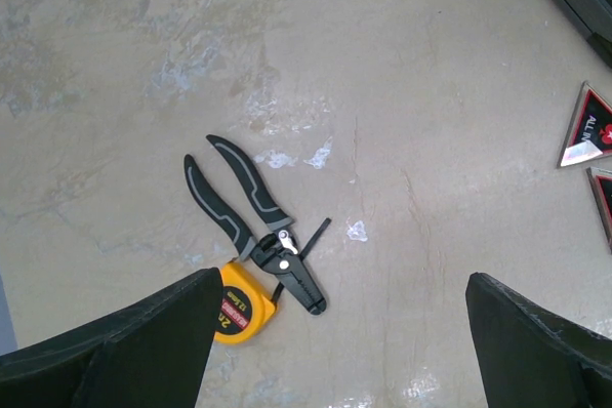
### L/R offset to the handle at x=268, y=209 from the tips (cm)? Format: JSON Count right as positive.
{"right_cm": -7.4}

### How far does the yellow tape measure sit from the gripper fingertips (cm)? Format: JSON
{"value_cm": 23.3}

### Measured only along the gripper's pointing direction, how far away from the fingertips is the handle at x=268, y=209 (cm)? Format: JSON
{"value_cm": 16.2}

